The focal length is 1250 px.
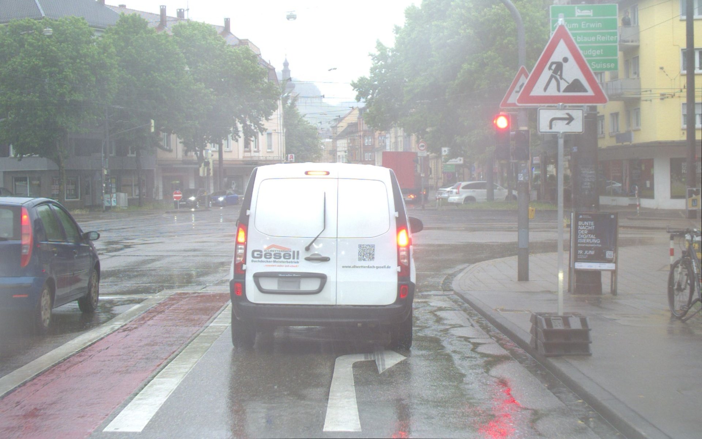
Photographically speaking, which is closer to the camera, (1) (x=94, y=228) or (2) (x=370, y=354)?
(2) (x=370, y=354)

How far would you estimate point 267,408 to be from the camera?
447 inches

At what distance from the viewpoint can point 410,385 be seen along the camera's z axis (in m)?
10.3

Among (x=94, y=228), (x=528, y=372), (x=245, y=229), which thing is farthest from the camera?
(x=245, y=229)

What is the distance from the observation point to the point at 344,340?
37.3 ft

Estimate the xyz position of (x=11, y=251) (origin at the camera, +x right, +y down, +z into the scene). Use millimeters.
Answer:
(-3460, 373, 12850)

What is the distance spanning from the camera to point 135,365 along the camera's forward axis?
11207 mm

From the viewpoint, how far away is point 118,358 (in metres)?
11.4

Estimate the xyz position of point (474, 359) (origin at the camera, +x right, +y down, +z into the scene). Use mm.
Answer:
(1161, 1320, 11572)

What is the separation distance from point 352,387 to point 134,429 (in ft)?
11.5

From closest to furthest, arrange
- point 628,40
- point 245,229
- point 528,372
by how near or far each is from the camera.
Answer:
point 528,372
point 245,229
point 628,40

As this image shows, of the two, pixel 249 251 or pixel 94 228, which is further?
pixel 94 228

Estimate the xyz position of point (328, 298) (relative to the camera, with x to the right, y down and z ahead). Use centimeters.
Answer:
(-18, 76, 1140)

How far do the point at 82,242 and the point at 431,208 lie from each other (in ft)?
12.7

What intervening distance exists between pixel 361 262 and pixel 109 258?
3.18m

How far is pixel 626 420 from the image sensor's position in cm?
815

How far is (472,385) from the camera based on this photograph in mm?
11144

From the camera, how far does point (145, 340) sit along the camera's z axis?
13221 millimetres

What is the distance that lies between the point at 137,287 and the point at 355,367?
210 cm

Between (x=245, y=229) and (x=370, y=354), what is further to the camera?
(x=245, y=229)

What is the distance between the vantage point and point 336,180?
37.3 feet

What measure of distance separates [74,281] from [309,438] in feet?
11.4

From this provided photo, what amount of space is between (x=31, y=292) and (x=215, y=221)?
104 inches
